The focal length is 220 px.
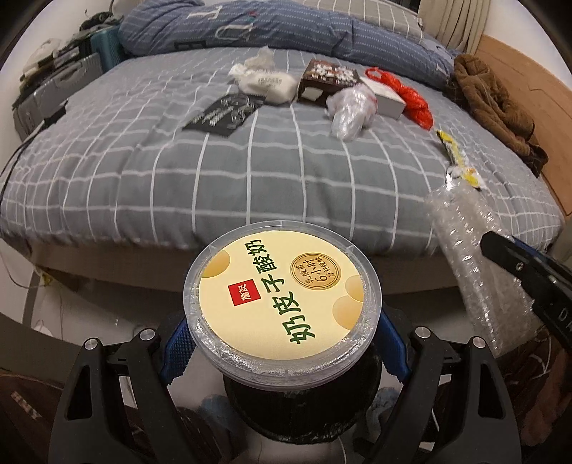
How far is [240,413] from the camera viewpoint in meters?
0.269

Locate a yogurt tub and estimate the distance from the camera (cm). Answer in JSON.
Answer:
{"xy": [282, 296], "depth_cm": 8.7}

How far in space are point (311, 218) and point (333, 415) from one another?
0.369m

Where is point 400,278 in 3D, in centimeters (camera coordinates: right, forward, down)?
(20.3, 33.9, 7.7)

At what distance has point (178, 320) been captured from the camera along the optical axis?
81 mm

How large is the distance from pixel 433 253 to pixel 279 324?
0.775 ft

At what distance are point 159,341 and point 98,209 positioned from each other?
197 mm

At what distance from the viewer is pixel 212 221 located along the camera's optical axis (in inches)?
7.21

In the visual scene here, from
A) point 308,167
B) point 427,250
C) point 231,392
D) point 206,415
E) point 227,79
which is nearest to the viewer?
point 308,167

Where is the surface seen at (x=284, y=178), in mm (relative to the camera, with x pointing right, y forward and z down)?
(0, 190, -50)

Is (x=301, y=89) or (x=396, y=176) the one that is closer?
(x=396, y=176)

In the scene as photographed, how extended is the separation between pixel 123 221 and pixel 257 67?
34.3cm

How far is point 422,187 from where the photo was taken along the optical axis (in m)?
0.202

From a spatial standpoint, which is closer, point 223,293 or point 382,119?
point 223,293

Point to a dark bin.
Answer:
(300, 403)

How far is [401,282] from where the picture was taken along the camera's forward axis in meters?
0.357

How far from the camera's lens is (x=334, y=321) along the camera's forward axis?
7.8 centimetres

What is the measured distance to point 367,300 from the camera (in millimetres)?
86

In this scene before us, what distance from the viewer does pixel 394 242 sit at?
0.675 feet
